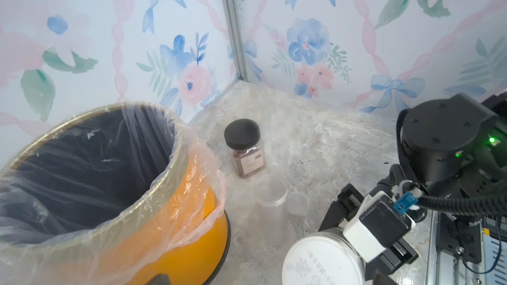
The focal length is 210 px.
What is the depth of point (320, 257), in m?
0.16
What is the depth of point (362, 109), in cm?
74.3
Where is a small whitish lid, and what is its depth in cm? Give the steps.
Pixel: (323, 276)
Edges: (282, 283), (363, 283)
Apparent size = 363 - 282 = 81 px
Real size ≈ 6.1 cm
Depth = focal length × real size / apparent size = 210 × 6.1 / 81 = 15.8 cm
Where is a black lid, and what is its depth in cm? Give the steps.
Pixel: (241, 132)
Edges: (224, 137), (259, 132)
Apparent size = √((259 - 224)² + (137 - 132)²) = 35 px
Real size ≈ 8.2 cm
Depth = focal length × real size / apparent size = 210 × 8.2 / 35 = 49.2 cm
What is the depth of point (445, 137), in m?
0.18
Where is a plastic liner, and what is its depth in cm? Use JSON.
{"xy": [95, 200], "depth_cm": 36.5}
